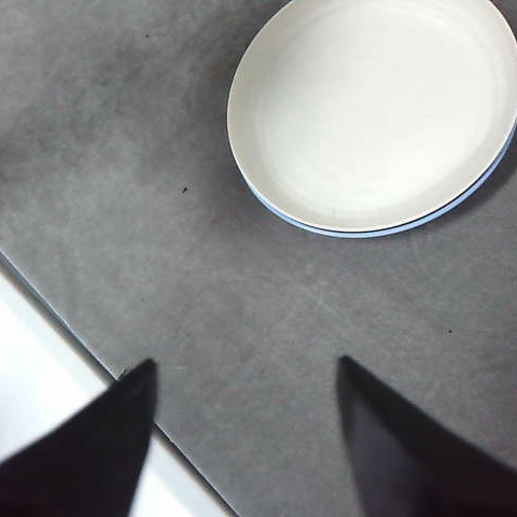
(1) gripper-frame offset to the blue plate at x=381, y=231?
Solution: 9.1 cm right, 2.9 cm down, 20.4 cm forward
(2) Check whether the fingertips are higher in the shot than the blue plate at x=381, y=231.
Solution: nope
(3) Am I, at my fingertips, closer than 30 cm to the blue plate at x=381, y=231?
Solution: yep
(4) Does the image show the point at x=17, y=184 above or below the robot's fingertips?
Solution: above
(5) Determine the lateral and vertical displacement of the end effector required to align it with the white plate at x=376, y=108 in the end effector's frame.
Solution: 9.9 cm right, 4.4 cm up
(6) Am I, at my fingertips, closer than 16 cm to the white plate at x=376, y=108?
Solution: nope
